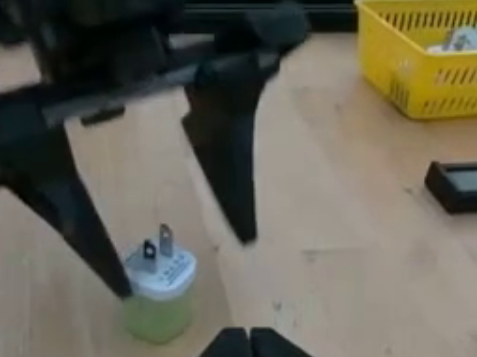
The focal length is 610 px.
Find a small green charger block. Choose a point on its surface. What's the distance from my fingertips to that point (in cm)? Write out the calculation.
Where the fingertips would meet: at (244, 352), depth ≈ 10.9 cm
Small green charger block: at (156, 310), depth ≈ 26.6 cm
Ahead = object depth - fingertip depth = 26.6 - 10.9 = 15.7 cm
Right of the fingertips ≈ -2.3 cm
Down from the fingertips ≈ 0.9 cm
Straight-line distance = √(ahead² + right² + down²) = √(15.7² + (-2.3)² + 0.9²) = 15.9 cm
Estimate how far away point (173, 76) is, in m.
0.262
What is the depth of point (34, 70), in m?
0.501
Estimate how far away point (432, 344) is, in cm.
28.9
